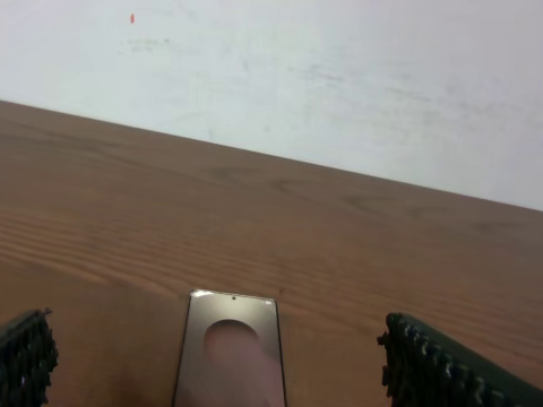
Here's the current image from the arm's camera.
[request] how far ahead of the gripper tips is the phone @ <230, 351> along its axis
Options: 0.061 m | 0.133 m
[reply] 0.133 m
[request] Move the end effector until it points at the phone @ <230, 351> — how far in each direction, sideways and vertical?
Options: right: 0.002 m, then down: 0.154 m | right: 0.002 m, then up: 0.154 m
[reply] right: 0.002 m, then down: 0.154 m
